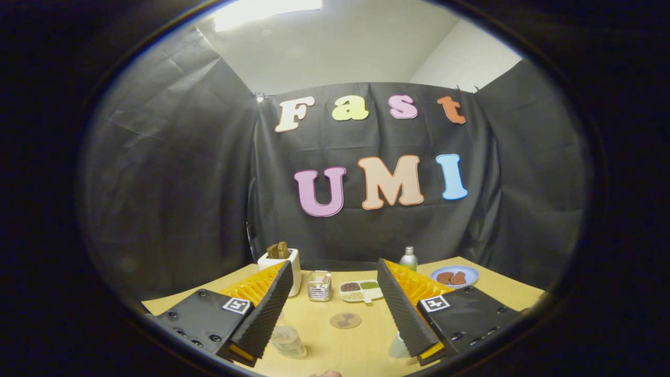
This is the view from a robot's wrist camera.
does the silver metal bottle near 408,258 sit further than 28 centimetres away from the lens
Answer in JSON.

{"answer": true}

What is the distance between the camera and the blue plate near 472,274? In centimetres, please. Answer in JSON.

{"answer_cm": 42.7}

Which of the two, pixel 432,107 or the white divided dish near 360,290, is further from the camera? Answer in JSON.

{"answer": "pixel 432,107"}

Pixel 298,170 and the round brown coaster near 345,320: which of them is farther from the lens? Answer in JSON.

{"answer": "pixel 298,170"}

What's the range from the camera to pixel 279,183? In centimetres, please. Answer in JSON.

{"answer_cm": 95.3}

